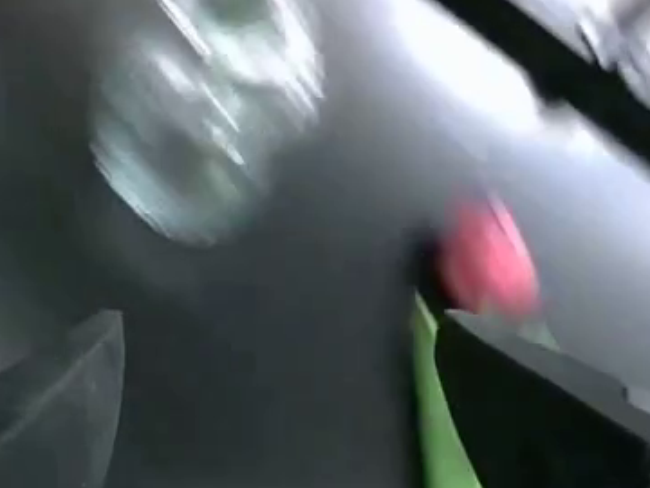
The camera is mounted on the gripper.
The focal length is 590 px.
In the actual world, the spot at pixel x=40, y=487 is how far from the spot at pixel x=504, y=409? Measure in centimetres. Tell me briefly.
approx 6.4 centimeters

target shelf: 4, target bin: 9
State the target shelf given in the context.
shelf 4

Estimate depth: the spot seen at x=484, y=262. Measure in centimetres. Tell me briefly.
It's roughly 24.2 centimeters from the lens.

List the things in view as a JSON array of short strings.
["clear shiny container", "pinkish-red object", "bright green strip", "gripper fingers", "dark grey surface"]

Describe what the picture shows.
A motion-blurred close-up from a gripper camera shows a clear shiny container, a pinkish-red object and a bright green strip against a dark grey surface, with gripper fingers at the lower edges.

How far off is the spot at pixel x=504, y=409 from whoever took this picture? Measure in centimetres. Tell me briefly.
Estimated at 8.9 centimeters.

Give the depth of the spot at pixel x=618, y=429 relative to the camera. Measure in centimetres. Tell me briefly.
Its depth is about 7.0 centimeters.

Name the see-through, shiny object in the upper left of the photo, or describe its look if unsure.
a clear glass or plastic container

